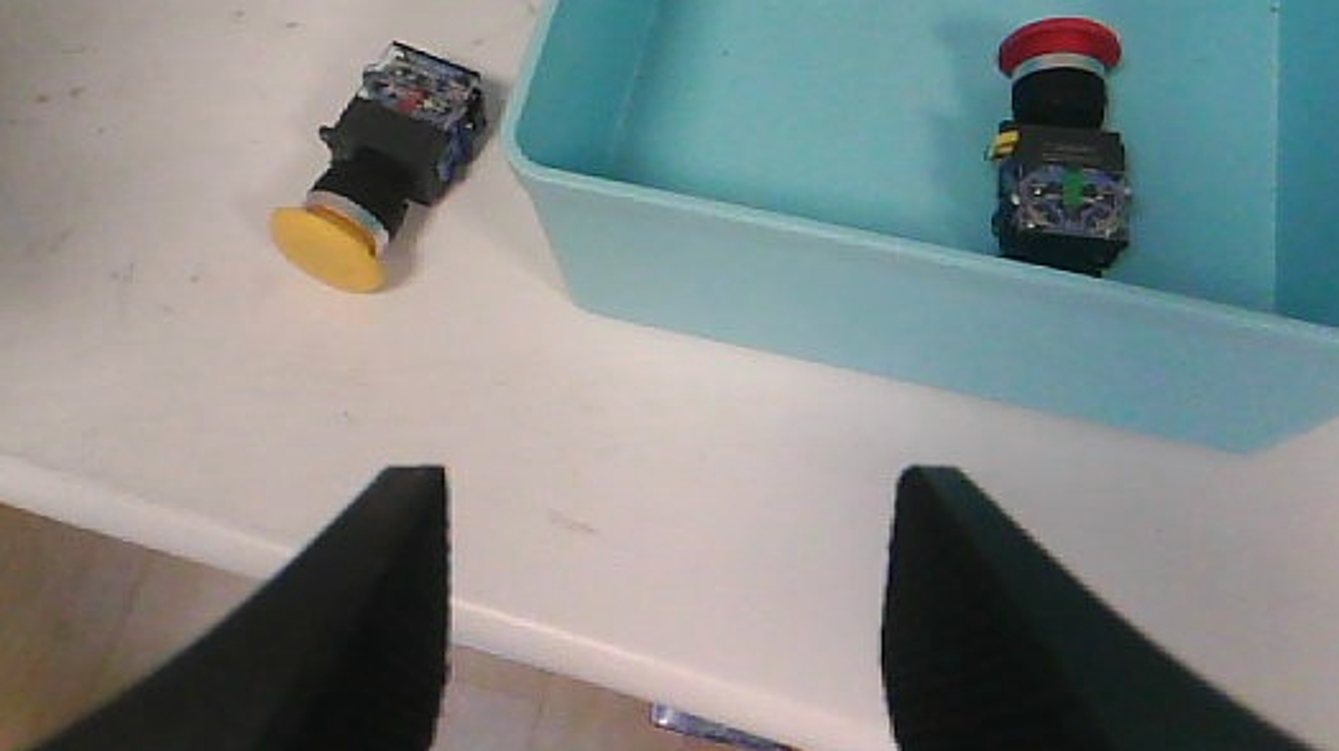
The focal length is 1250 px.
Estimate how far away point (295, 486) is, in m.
0.381
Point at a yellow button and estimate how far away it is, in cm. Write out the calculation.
Location: (320, 243)
Edge pixels: (273, 215), (384, 278)
Size in pixels = sqrt((384 - 273)**2 + (278 - 215)**2) = 128 px
Actual size ~ 3.8 cm
Distance from the camera = focal length * actual size / size in pixels = 1250 * 3.8 / 128 = 37.1 cm
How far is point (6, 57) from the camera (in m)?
0.444
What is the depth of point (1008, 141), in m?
0.398
